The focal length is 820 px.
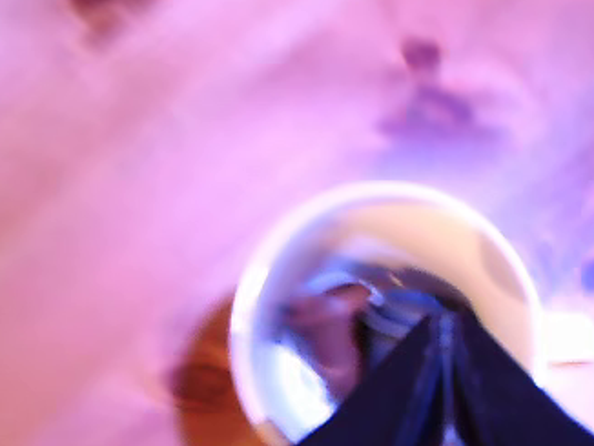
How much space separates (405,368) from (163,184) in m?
0.231

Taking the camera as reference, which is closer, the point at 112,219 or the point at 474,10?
the point at 112,219

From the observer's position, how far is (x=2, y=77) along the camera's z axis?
0.336 m

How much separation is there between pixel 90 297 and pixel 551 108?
0.653ft

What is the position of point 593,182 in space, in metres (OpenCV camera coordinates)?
(0.124, -0.016, 0.332)

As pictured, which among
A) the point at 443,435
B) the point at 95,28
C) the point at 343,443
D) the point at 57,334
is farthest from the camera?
the point at 95,28

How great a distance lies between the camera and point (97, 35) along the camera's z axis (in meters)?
0.342

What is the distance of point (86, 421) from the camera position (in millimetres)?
302

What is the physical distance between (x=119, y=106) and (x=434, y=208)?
5.91 inches

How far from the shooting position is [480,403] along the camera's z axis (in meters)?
0.097

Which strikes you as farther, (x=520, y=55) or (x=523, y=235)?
(x=520, y=55)

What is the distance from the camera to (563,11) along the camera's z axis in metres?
0.355

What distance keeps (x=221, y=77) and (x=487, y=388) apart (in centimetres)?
25.8

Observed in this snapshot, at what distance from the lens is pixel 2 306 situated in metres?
0.312

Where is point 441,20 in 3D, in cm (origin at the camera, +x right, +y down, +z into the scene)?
(6.3, -8.9, 35.1)

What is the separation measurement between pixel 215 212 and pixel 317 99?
63 mm

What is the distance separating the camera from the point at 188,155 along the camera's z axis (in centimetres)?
33.0

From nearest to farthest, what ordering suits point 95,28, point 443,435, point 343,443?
1. point 343,443
2. point 443,435
3. point 95,28

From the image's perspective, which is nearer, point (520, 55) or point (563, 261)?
point (563, 261)

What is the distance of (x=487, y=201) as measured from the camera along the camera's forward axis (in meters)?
0.329

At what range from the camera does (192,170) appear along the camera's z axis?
328 mm

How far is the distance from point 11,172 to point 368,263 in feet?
0.468

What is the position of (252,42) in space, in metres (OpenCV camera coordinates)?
(-0.019, -0.075, 0.344)
